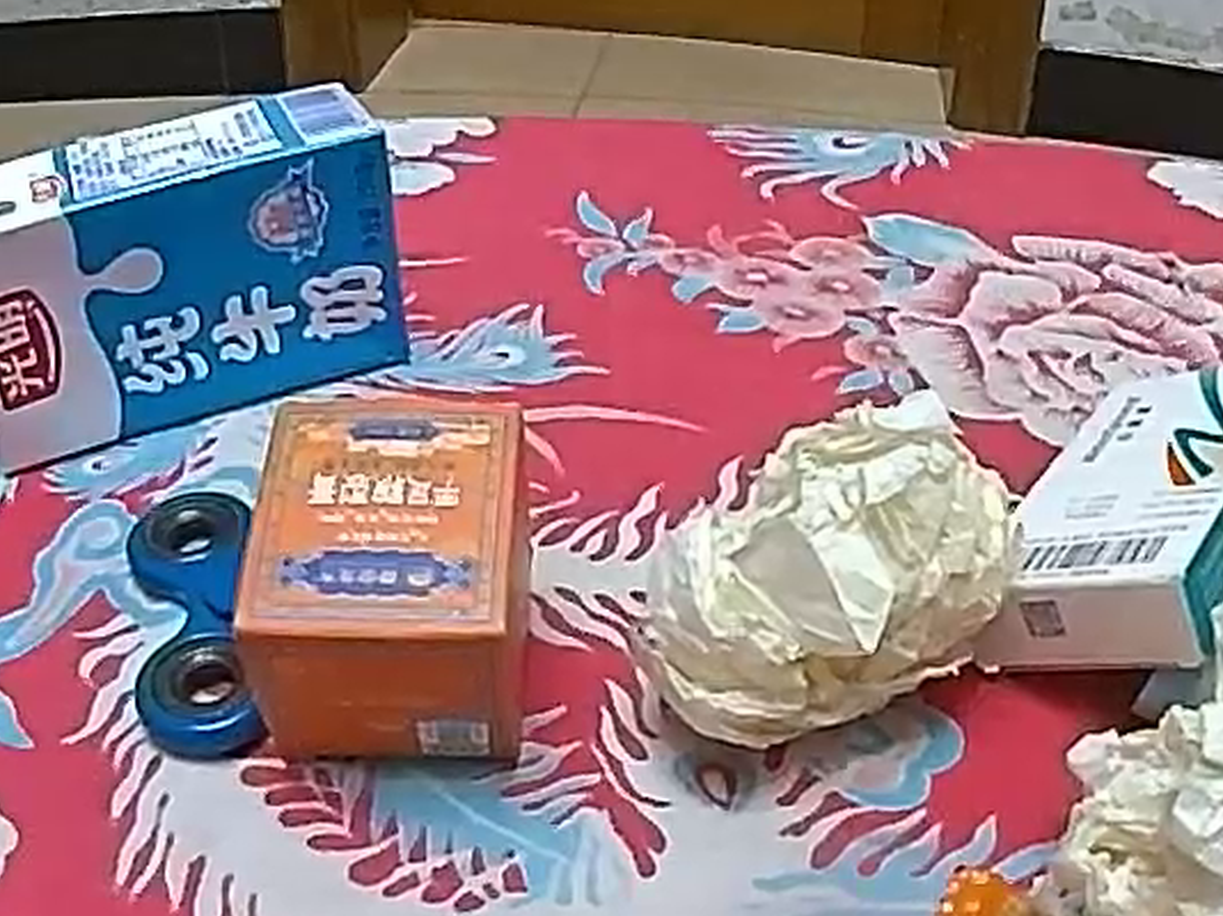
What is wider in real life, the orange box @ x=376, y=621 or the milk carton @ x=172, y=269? milk carton
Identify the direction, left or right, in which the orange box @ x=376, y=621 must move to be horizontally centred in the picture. right
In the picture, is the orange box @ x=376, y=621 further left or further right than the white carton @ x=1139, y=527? left
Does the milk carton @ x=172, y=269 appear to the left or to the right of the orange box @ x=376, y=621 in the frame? left
